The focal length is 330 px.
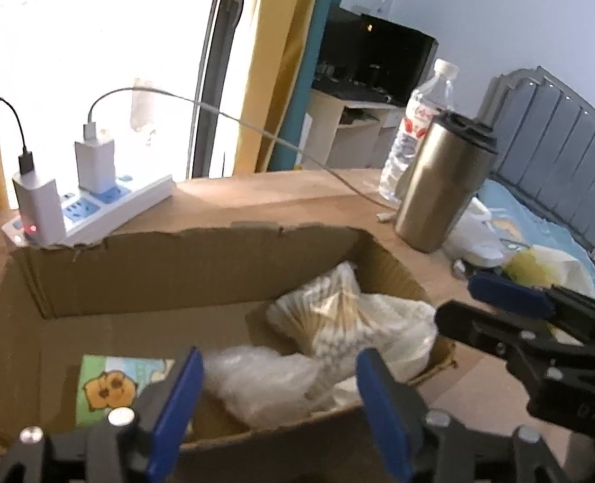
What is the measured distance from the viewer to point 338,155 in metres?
1.404

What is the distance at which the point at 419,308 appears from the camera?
199 mm

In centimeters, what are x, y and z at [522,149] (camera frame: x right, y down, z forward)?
(145.0, -62.6, 167.5)

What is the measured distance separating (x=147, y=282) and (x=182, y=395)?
0.433 feet

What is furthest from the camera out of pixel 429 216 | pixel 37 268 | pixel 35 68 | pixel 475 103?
pixel 475 103

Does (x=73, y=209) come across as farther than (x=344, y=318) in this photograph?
Yes

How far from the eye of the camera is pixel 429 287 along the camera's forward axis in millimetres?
336

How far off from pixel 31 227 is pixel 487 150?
436 millimetres

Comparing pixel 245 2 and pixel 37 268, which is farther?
pixel 245 2

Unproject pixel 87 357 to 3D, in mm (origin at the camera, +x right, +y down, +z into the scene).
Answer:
(-119, 64, 148)

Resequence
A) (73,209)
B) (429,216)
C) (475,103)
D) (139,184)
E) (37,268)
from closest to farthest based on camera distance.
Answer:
1. (37,268)
2. (73,209)
3. (139,184)
4. (429,216)
5. (475,103)

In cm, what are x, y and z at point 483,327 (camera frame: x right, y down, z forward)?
(8.6, 3.7, 12.7)

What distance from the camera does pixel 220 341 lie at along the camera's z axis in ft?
0.711

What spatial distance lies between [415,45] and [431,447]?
6.182 feet

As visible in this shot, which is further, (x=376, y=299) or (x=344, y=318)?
(x=376, y=299)

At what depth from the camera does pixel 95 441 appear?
0.056m

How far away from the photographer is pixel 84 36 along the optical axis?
736mm

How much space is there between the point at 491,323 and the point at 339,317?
0.094m

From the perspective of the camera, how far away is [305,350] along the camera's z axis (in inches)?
7.92

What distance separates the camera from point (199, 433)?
6.32 inches

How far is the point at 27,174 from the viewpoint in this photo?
184 mm

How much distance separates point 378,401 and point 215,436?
12.2cm

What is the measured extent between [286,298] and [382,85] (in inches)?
68.11
